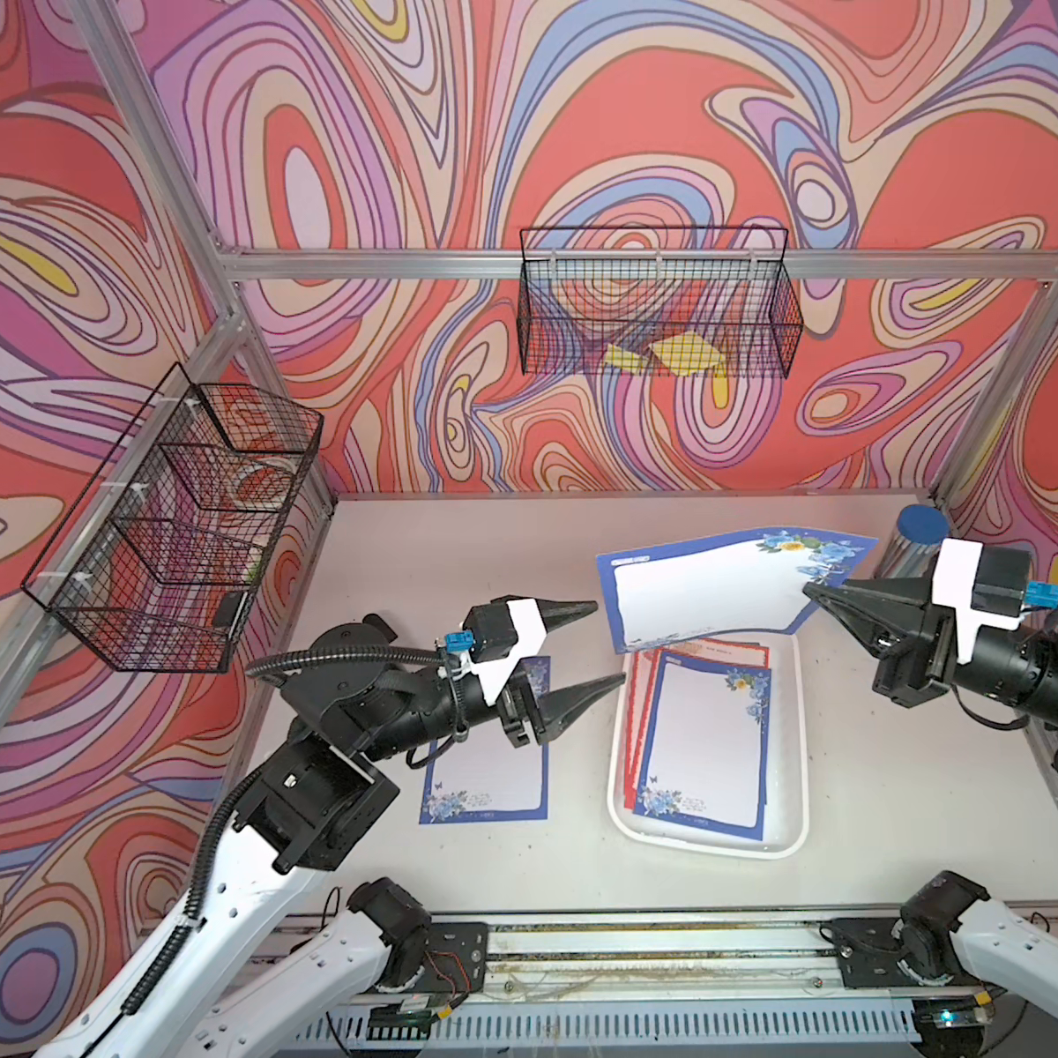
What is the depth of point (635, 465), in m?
1.223
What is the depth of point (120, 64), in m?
0.717
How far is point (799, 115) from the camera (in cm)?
80.4
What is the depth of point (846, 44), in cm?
75.3
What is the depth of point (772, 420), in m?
1.157
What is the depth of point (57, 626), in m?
0.620
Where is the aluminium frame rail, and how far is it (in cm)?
(234, 263), 89.0 cm
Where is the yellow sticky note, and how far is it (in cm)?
(684, 353), 92.6 cm
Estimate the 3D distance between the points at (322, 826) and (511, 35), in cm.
84.5
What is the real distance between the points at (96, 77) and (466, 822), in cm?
97.1
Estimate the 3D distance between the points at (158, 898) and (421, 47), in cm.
106.3
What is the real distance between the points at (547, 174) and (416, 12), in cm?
21.3
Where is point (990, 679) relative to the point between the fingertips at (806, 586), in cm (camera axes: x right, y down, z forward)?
10.9, 6.0, -4.5
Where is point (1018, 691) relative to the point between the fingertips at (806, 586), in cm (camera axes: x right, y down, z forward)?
13.5, 7.0, -3.5
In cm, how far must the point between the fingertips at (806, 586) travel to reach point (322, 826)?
37.7
